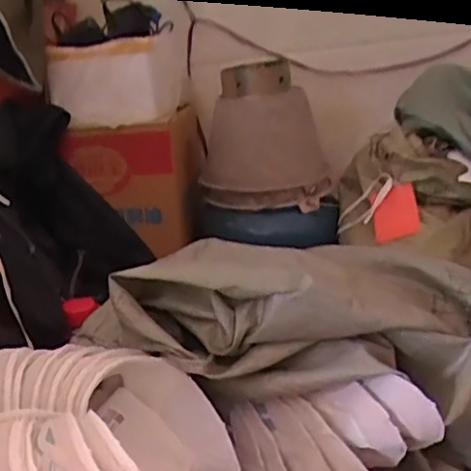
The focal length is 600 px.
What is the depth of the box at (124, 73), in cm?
113.1
